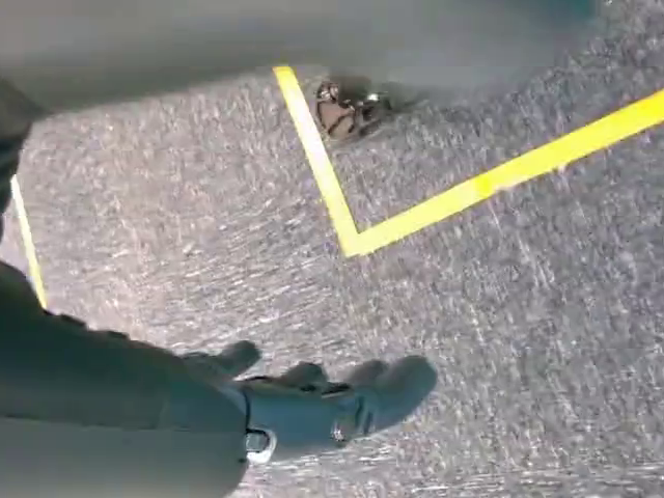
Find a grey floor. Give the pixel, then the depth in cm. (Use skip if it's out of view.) x=530, y=312, 42.7 centimetres
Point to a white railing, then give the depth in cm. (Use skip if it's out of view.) skip
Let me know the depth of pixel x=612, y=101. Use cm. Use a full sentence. The camera depth at pixel x=612, y=101 is 38.7 centimetres.
